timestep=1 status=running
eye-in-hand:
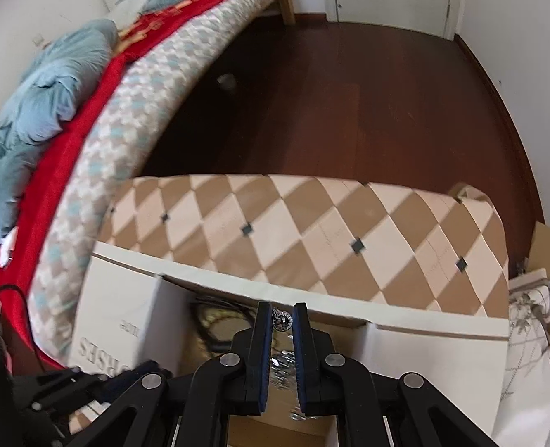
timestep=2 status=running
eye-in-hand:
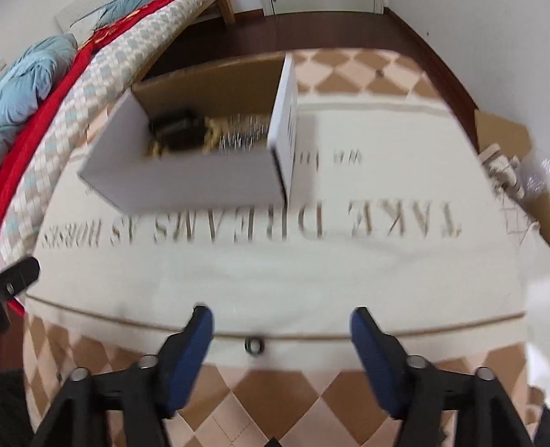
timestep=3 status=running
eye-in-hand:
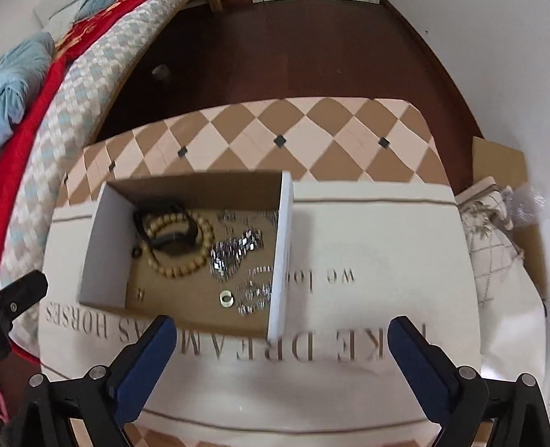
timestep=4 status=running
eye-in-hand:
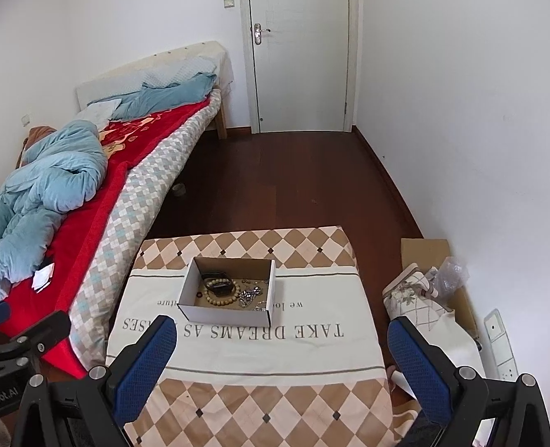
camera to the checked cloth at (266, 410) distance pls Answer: 0.352 m
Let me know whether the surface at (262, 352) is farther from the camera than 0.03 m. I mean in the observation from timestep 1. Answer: Yes
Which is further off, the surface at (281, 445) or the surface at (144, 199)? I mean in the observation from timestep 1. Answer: The surface at (144, 199)
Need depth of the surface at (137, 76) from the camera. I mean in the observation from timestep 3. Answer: 1.155 m
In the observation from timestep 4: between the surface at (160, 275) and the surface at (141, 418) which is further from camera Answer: The surface at (160, 275)
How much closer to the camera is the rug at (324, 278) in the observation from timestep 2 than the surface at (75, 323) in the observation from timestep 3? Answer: 0.060 m
